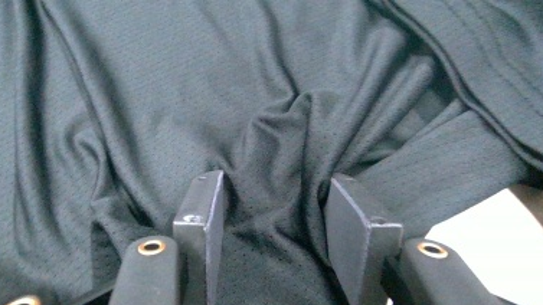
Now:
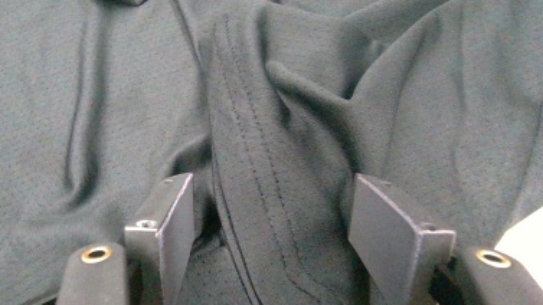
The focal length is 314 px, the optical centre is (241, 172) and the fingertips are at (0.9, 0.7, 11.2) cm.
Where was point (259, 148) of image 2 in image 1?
[147, 120]
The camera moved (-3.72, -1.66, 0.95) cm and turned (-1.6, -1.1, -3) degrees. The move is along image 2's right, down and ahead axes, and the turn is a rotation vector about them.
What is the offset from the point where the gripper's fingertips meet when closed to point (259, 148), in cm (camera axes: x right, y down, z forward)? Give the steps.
Same point in image 1: (147, 120)
Lens distortion: small
With the camera's turn undone = (147, 120) rotated by (1.6, 1.1, 3) degrees = (156, 107)
Disparity in x = 156 − 259 = -103 px
Pixels from centre = 156 − 241 = -85 px
Depth = (focal length × move right − pixels from centre × move ahead) / disparity = (314 × (-3.72) − (-85) × 0.95) / (-103) = (-1168.08 − (-80.75)) / (-103) = -1087.33 / (-103) = 10.6 cm
Right of the camera = (x − centre x) × depth / focal length = (259 − 241) × 10.6 / 314 = 0.6 cm
Down from the camera = (y − centre y) × depth / focal length = (148 − 172) × 10.6 / 314 = -0.8 cm
From the fingertips = (right, down, depth) − fingertips = (0.6, -0.8, 10.6) − (0.9, 0.7, 11.2) = (-0.3, -1.5, -0.6) cm
Between the fingers? maybe
